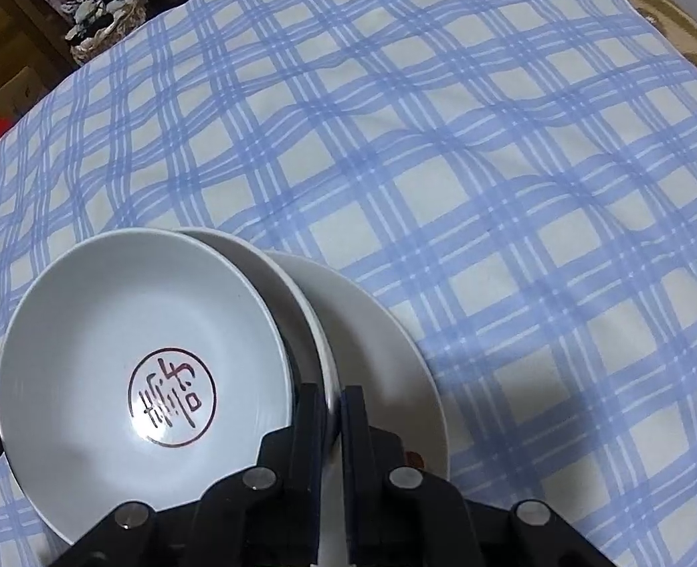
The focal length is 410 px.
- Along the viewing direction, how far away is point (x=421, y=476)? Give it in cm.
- 7.7 cm
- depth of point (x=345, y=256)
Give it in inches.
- 8.3 in
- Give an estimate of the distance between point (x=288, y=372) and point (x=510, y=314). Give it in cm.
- 11.7 cm
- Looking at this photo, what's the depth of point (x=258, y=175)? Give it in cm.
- 23.9 cm
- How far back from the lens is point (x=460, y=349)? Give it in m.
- 0.187 m
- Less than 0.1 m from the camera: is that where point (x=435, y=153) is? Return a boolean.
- false
